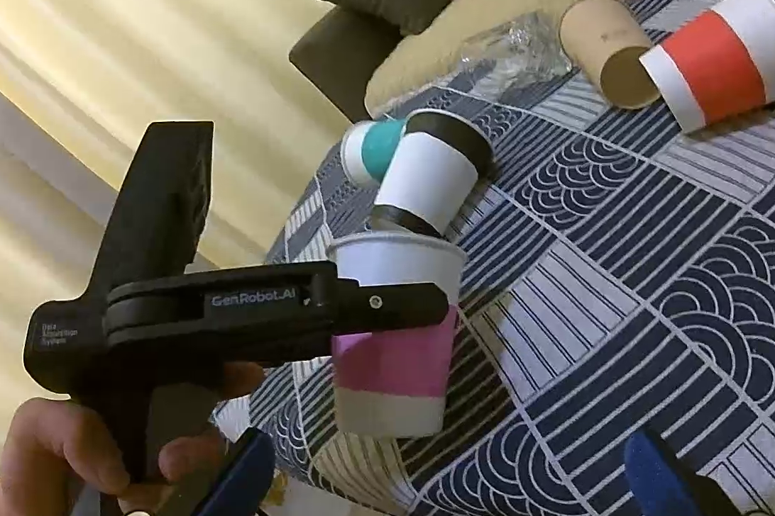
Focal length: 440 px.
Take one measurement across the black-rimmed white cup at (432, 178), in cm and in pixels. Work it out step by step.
Physical size: about 6.2 cm
Edges: (391, 162), (468, 193)
Size in pixels = sqrt((468 - 391)^2 + (193 - 162)^2) = 83 px
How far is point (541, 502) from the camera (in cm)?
16.9
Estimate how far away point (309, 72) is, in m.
0.948
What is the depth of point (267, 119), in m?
1.065
